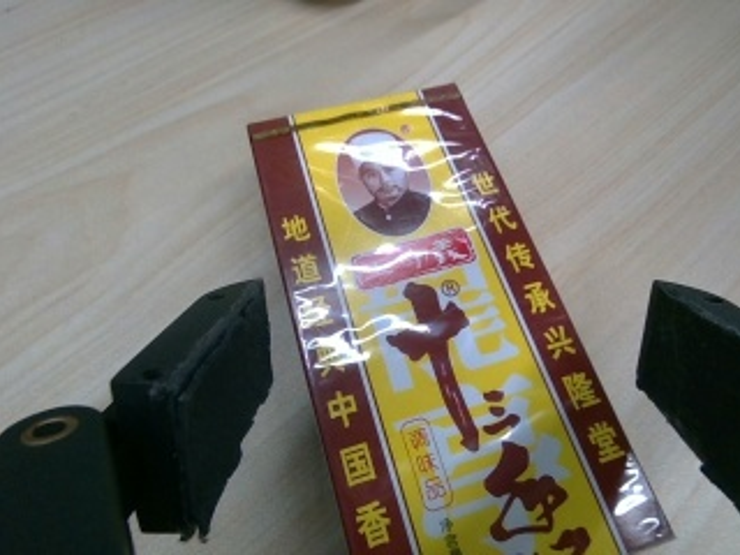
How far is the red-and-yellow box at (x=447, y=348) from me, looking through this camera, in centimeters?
The red-and-yellow box at (x=447, y=348) sits about 10.6 centimeters away.

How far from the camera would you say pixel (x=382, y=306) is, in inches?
It's roughly 4.4 inches from the lens.

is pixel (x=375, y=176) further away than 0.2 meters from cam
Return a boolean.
false

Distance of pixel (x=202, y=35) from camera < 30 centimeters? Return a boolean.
true

